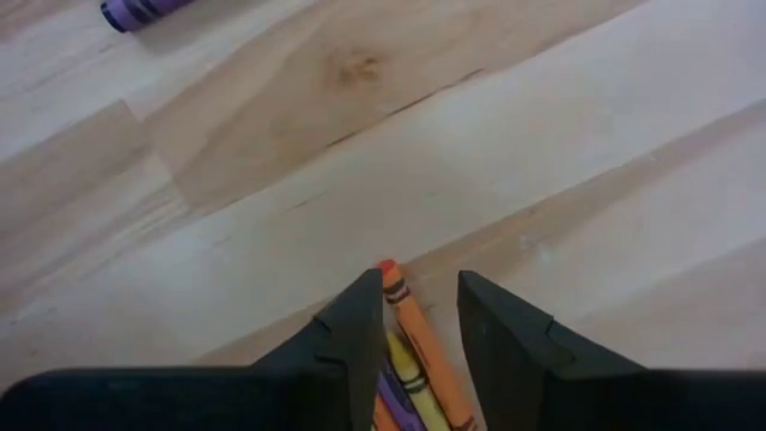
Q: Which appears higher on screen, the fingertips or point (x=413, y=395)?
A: In the image, the fingertips appear higher than point (x=413, y=395).
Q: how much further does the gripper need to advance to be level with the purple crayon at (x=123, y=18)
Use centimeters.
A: Roughly 2.4 centimeters ahead of the tips.
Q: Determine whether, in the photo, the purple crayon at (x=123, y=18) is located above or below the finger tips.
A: In the photo, the purple crayon at (x=123, y=18) is above the finger tips.
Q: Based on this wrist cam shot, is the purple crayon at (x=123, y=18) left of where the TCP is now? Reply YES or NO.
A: YES
